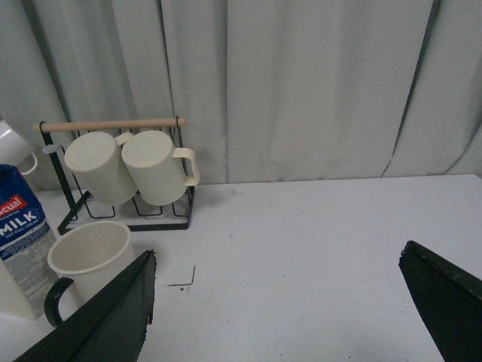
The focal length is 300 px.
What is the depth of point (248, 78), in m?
0.503
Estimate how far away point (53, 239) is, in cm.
37.8
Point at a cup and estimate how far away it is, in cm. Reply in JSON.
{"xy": [151, 157], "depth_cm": 42.0}
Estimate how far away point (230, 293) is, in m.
0.403
